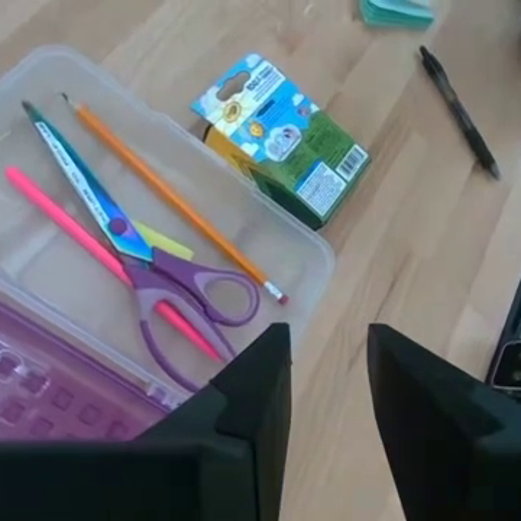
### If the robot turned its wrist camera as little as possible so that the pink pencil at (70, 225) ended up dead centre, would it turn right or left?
Left.

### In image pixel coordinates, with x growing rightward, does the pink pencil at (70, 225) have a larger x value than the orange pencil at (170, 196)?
No.

